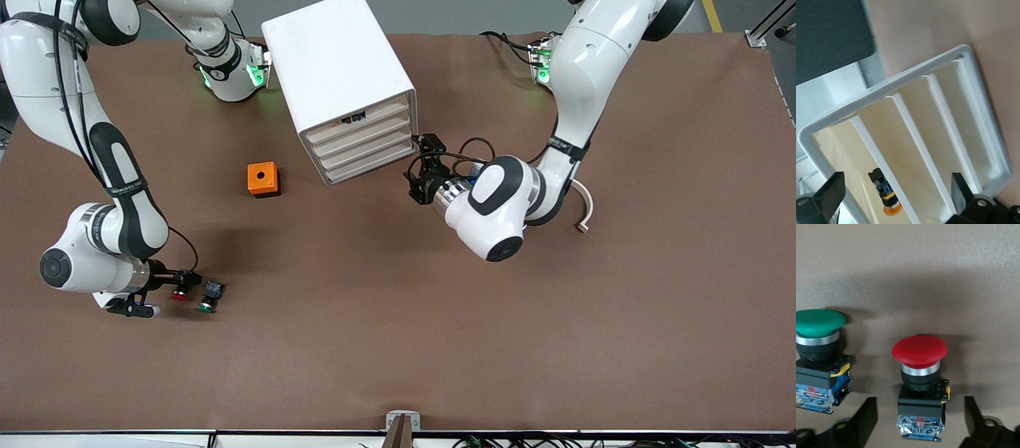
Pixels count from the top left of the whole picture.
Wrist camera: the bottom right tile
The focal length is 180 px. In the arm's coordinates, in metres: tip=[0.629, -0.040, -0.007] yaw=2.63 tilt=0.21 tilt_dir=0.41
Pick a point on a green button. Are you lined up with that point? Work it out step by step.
Green button: pixel (813, 321)
Spot straight below the gripper: (920, 402)
Error right in the picture ~ -0.067 m
Error up in the picture ~ 0.079 m
Picture right, in the arm's axes = (cos(yaw), sin(yaw)) = (cos(2.63), sin(2.63)) = (-0.872, 0.490)
Picture up, in the arm's axes = (-sin(yaw), cos(yaw)) = (-0.490, -0.872)
Move = error right * picture right + error up * picture up = -0.067 * (-0.872, 0.490) + 0.079 * (-0.490, -0.872) = (0.020, -0.102) m
Goal = tip + move = (0.629, -0.040) + (0.020, -0.102) = (0.649, -0.142) m
Distance to move = sqrt(0.020**2 + (-0.102)**2) = 0.104 m
Lined up (within 0.02 m)? 0.104 >= 0.02, so no
